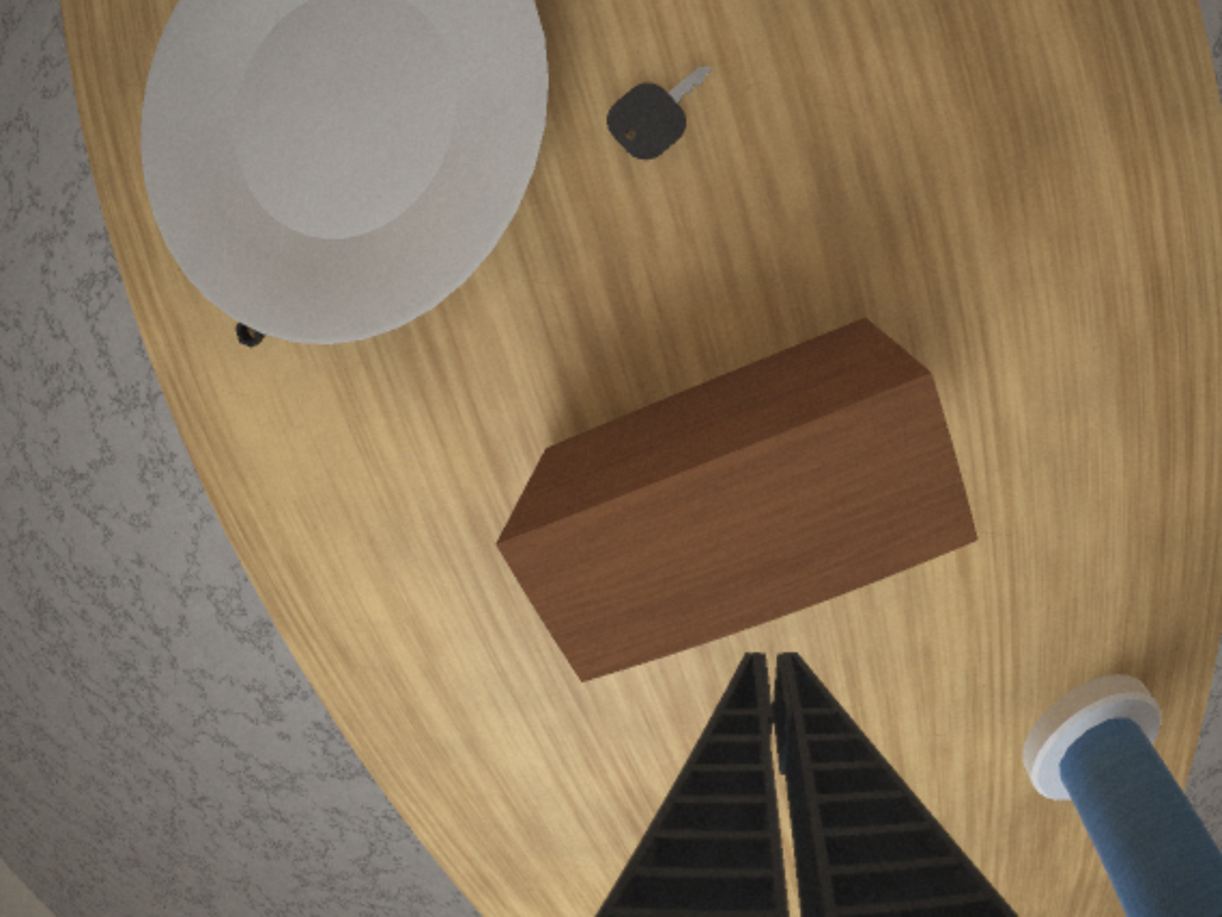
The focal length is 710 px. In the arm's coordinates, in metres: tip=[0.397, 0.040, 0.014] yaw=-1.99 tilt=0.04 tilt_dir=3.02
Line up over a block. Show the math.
Block: at (739, 502)
Going straight down, the gripper lands at: (746, 523)
Error right in the picture: about -0.003 m
Error up in the picture: about 0.006 m
Picture right, in the arm's axes = (cos(yaw), sin(yaw)) = (cos(-1.99), sin(-1.99)) = (-0.407, -0.913)
Picture up, in the arm's axes = (-sin(yaw), cos(yaw)) = (0.913, -0.407)
Move = error right * picture right + error up * picture up = -0.003 * (-0.407, -0.913) + 0.006 * (0.913, -0.407) = (0.007, 0.000) m
New position = tip + move = (0.397, 0.040) + (0.007, 0.000) = (0.404, 0.040) m
Length of the move = sqrt(0.007^2 + 0.000^2) = 0.007 m
Lined up before the move (within 0.02 m)? 0.007 < 0.02, so yes
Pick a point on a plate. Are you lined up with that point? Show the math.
Plate: at (343, 121)
Going straight down, the gripper lands at: (746, 523)
Error right in the picture: about -0.160 m
Error up in the picture: about 0.133 m
Picture right, in the arm's axes = (cos(yaw), sin(yaw)) = (cos(-1.99), sin(-1.99)) = (-0.407, -0.913)
Picture up, in the arm's axes = (-sin(yaw), cos(yaw)) = (0.913, -0.407)
Move = error right * picture right + error up * picture up = -0.160 * (-0.407, -0.913) + 0.133 * (0.913, -0.407) = (0.187, 0.092) m
New position = tip + move = (0.397, 0.040) + (0.187, 0.092) = (0.584, 0.132) m
Length of the move = sqrt(0.187^2 + 0.092^2) = 0.208 m
Lined up (within 0.02 m)? 0.208 >= 0.02, so no
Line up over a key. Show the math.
Key: at (652, 117)
Going straight down, the gripper lands at: (746, 523)
Error right in the picture: about -0.033 m
Error up in the picture: about 0.125 m
Picture right, in the arm's axes = (cos(yaw), sin(yaw)) = (cos(-1.99), sin(-1.99)) = (-0.407, -0.913)
Picture up, in the arm's axes = (-sin(yaw), cos(yaw)) = (0.913, -0.407)
Move = error right * picture right + error up * picture up = -0.033 * (-0.407, -0.913) + 0.125 * (0.913, -0.407) = (0.128, -0.021) m
New position = tip + move = (0.397, 0.040) + (0.128, -0.021) = (0.525, 0.019) m
Length of the move = sqrt(0.128^2 + (-0.021)^2) = 0.130 m
Lined up before the move (within 0.02 m)? 0.130 >= 0.02, so no
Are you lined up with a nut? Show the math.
Nut: at (246, 336)
Going straight down, the gripper lands at: (746, 523)
Error right in the picture: about -0.220 m
Error up in the picture: about 0.044 m
Picture right, in the arm's axes = (cos(yaw), sin(yaw)) = (cos(-1.99), sin(-1.99)) = (-0.407, -0.913)
Picture up, in the arm's axes = (-sin(yaw), cos(yaw)) = (0.913, -0.407)
Move = error right * picture right + error up * picture up = -0.220 * (-0.407, -0.913) + 0.044 * (0.913, -0.407) = (0.130, 0.183) m
New position = tip + move = (0.397, 0.040) + (0.130, 0.183) = (0.527, 0.223) m
Length of the move = sqrt(0.130^2 + 0.183^2) = 0.224 m
Lined up (within 0.02 m)? 0.224 >= 0.02, so no
